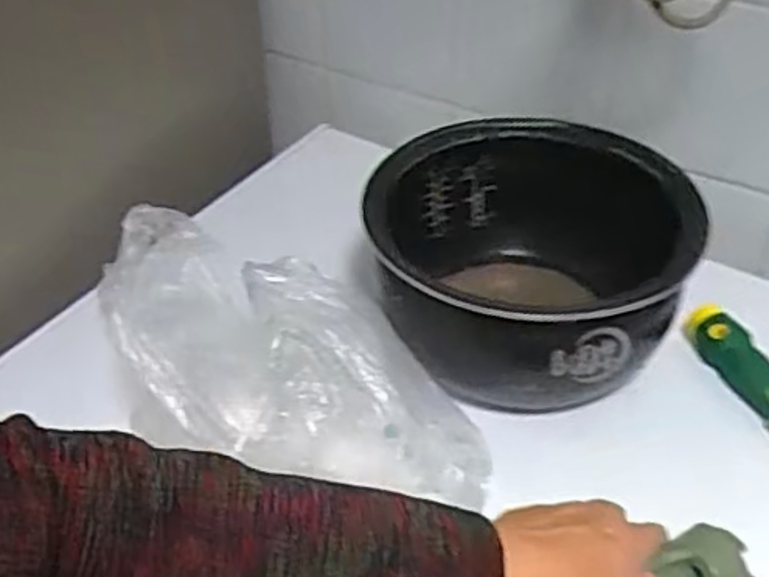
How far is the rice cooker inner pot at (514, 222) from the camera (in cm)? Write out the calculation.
Endpoints: (364, 231), (710, 231)
Actual size ≈ 25.1 cm
Size in pixels = 710 - 364 = 346 px
Focal length ≈ 870 px
Distance = focal length * actual size / size in pixels = 870 * 25.1 / 346 = 63.1 cm
